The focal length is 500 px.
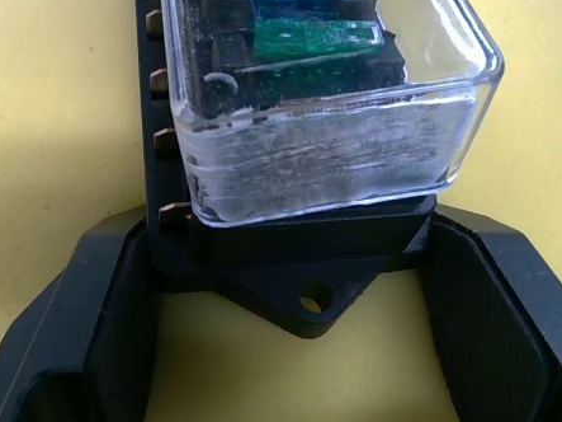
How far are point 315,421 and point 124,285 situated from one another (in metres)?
0.042

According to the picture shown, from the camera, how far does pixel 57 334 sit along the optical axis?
0.060 metres

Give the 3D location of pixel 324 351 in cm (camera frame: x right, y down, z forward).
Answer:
(0.8, 2.5, 9.4)

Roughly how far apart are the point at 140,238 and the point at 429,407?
58mm

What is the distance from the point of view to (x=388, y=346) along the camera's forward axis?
95 mm

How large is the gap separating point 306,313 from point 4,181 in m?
0.070

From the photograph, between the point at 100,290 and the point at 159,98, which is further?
the point at 159,98

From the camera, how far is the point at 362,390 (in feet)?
0.300

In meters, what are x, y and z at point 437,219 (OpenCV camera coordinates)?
(0.026, 0.001, 0.087)

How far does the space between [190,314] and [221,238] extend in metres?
0.024

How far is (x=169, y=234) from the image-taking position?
0.267ft

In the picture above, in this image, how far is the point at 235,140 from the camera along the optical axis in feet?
0.238

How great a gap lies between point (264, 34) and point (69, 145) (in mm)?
57

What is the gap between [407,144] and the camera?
85 mm

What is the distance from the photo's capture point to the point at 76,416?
0.198ft

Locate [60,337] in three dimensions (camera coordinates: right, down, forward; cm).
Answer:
(-2.7, 1.5, 6.0)

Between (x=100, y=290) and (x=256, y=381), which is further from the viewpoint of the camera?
(x=256, y=381)

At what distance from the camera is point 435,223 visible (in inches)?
3.41

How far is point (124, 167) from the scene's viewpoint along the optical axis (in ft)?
0.348

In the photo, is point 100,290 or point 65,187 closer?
point 100,290

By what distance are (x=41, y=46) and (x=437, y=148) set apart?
10.2 cm
